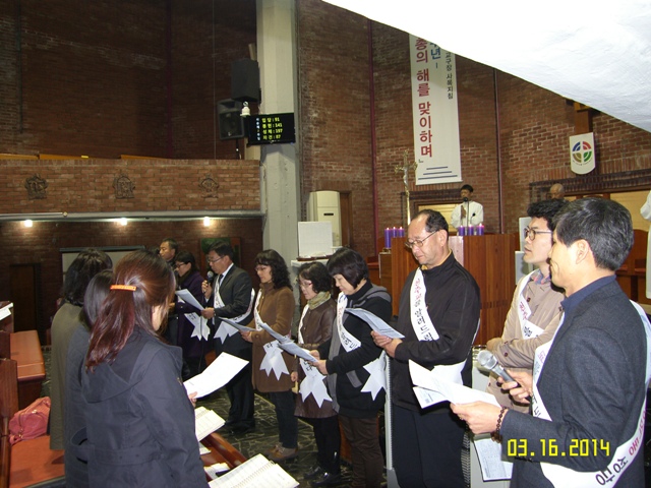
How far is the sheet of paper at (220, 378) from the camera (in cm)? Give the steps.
Edges: (189, 397), (240, 358)
True size ≈ 24.4 cm
Apparent size = √((240 - 189)² + (397 - 358)²) = 64 px
Focal length ≈ 530 px
Depth = focal length · true size / apparent size = 530 · 24.4 / 64 = 202.1 cm
